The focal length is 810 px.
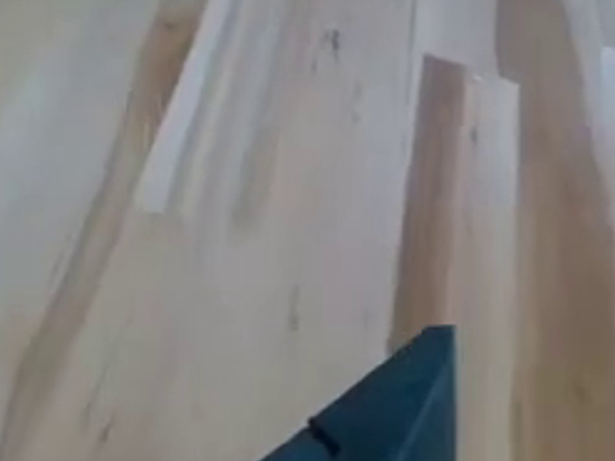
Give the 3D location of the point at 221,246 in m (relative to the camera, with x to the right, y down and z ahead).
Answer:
(-0.026, 0.005, 0.271)

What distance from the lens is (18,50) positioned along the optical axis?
0.299m

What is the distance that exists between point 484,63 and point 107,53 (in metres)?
0.154

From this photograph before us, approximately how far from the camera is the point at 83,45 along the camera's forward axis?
1.003 ft

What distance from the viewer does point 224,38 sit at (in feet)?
1.062

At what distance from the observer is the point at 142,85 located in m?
0.302

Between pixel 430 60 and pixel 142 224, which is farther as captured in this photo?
pixel 430 60

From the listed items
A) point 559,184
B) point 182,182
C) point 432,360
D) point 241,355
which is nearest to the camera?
point 432,360

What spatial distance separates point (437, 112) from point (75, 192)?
0.457 ft

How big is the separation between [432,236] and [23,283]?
13.0 centimetres

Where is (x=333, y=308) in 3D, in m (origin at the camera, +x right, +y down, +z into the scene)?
(0.009, 0.025, 0.266)

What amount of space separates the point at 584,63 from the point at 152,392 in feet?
0.820

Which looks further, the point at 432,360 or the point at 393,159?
the point at 393,159

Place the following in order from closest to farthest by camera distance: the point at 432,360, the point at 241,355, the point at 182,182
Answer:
the point at 432,360 → the point at 241,355 → the point at 182,182

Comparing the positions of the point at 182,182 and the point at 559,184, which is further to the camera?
the point at 559,184

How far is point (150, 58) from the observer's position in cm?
31.0

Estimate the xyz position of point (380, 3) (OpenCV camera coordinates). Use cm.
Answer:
(3.3, -10.1, 35.8)

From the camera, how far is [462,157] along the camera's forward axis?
31.6 centimetres

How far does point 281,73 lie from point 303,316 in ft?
0.346

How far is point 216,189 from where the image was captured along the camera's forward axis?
283 mm

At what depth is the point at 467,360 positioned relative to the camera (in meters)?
0.265

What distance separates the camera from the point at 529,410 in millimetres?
259
